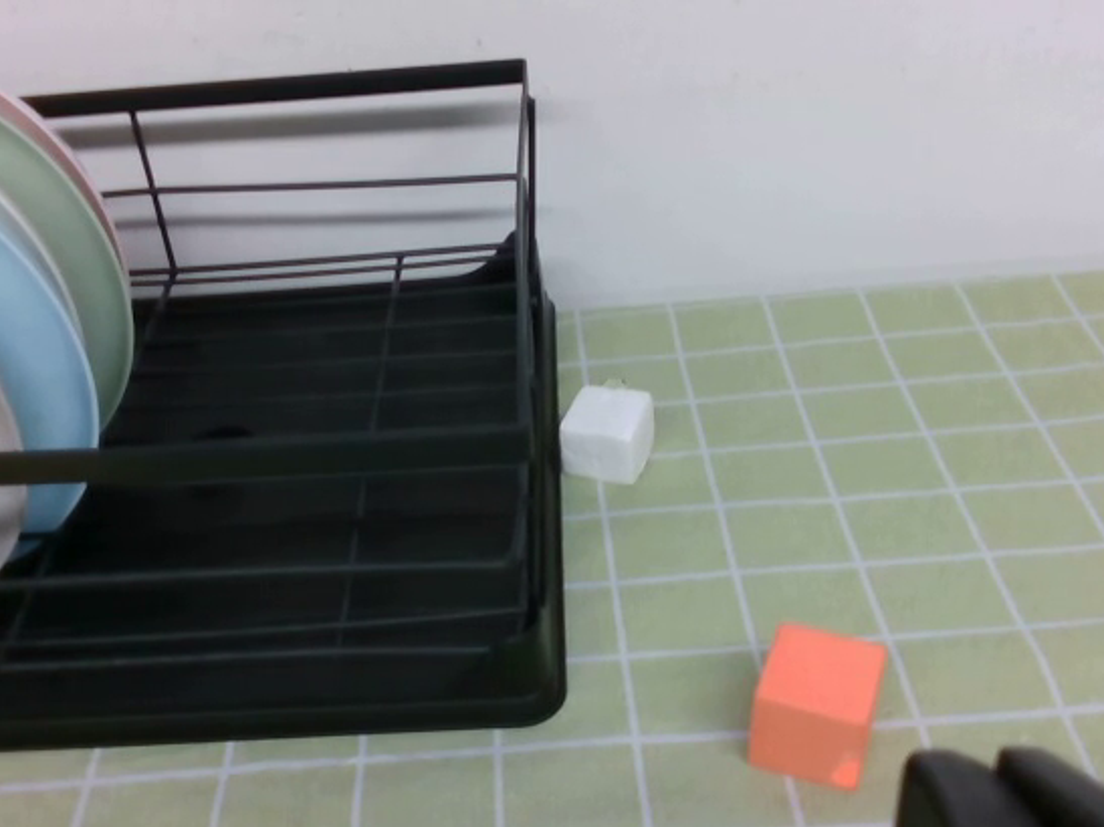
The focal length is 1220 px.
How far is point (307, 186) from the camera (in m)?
0.687
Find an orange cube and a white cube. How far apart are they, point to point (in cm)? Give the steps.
Orange cube: pixel (818, 702), depth ≈ 41.0 cm
White cube: pixel (606, 432), depth ≈ 56.3 cm
Offset in the image plane ≈ 11.5 cm
Depth offset = 56.3 - 41.0 = 15.3 cm
Distance = √(offset in the image plane² + depth offset²) = √(11.5² + 15.3²) = 19.1 cm
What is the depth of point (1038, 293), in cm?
68.2
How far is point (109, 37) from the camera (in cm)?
63.3
